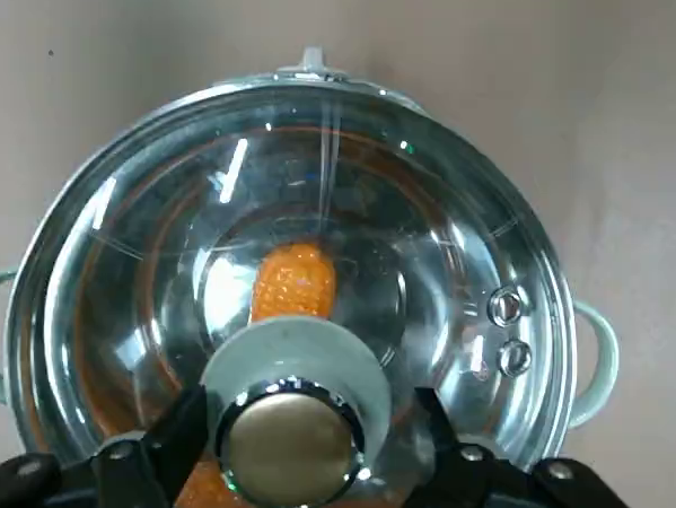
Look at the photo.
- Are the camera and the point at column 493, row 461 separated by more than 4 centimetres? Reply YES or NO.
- YES
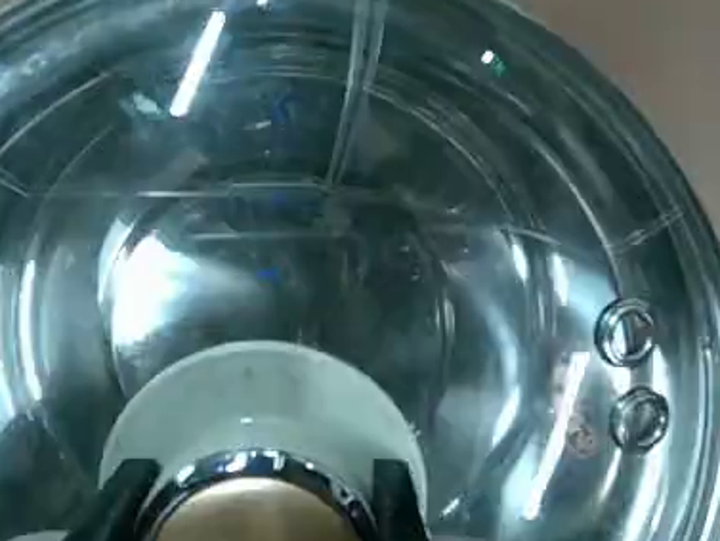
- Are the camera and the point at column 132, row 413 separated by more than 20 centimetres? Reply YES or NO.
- NO
